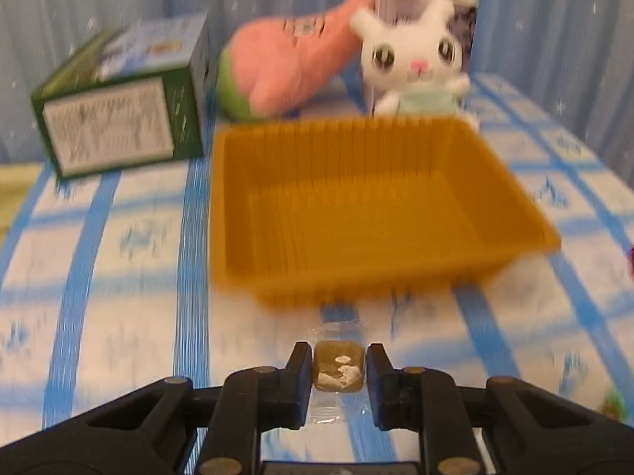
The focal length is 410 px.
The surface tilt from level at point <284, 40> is 27°.
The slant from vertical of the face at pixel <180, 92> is 4°.
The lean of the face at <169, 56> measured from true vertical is 88°.
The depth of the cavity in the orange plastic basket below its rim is 6.7 cm.
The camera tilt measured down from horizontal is 46°.
